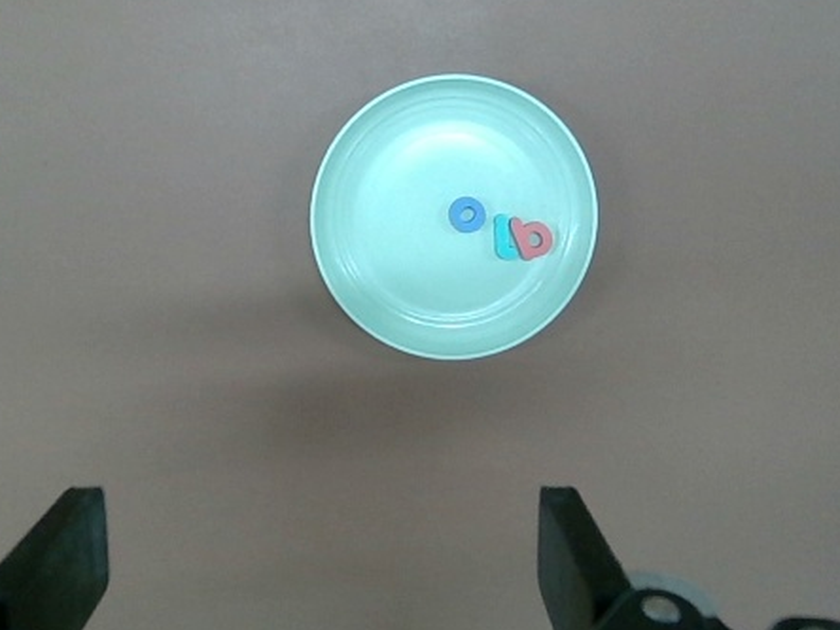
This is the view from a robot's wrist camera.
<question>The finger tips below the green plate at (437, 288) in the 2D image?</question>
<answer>Yes</answer>
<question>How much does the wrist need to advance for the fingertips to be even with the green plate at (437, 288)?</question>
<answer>0.365 metres</answer>
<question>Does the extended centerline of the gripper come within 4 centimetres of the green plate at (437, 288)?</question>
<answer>No</answer>
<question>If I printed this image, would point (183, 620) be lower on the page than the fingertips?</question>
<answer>Yes</answer>
